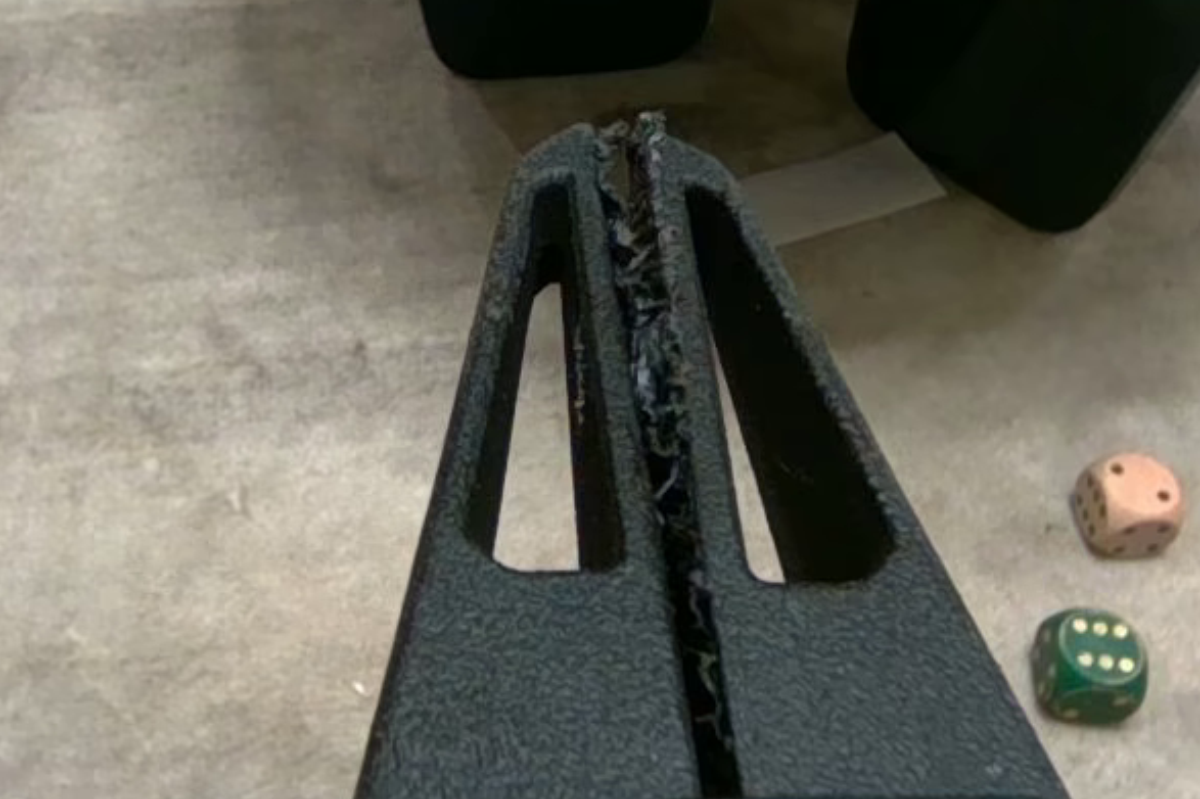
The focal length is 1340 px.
- Measured side to side, is the cream die at (x=1125, y=507) larger than 14 centimeters? Reply YES or NO.
- NO
- What's the 3D distance the cream die at (x=1125, y=507) to the dark green die at (x=1088, y=669)? A rough figure will do. Tell me briefly.
- ~12 centimeters
